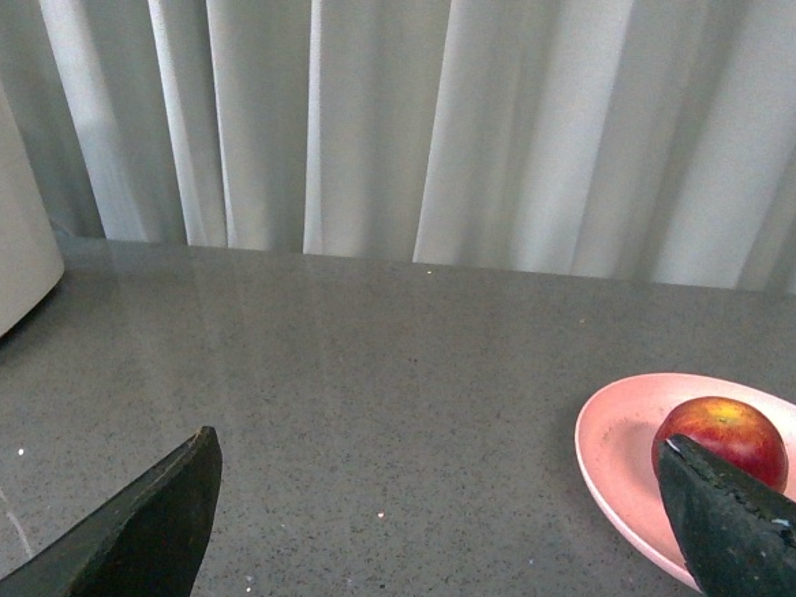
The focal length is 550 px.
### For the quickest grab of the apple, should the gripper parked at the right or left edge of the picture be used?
Right

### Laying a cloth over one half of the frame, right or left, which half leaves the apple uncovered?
Left

